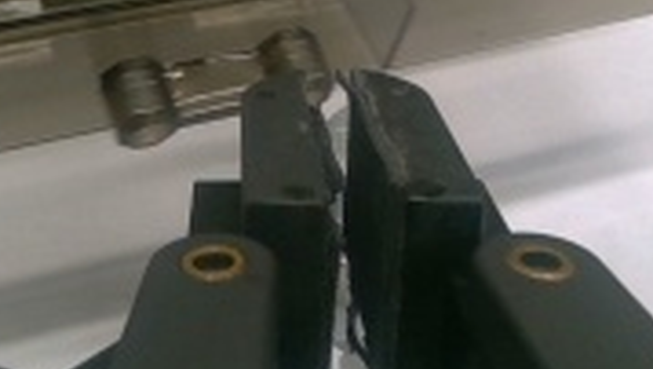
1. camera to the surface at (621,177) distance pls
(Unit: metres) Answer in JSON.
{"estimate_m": 0.188}
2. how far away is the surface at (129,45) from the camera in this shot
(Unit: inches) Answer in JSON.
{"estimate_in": 4.4}
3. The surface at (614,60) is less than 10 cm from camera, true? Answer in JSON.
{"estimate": false}
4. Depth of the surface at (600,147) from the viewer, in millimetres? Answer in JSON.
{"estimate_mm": 191}
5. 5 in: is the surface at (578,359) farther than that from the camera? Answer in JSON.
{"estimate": false}
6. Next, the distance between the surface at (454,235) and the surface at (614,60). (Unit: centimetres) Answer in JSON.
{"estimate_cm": 14.7}
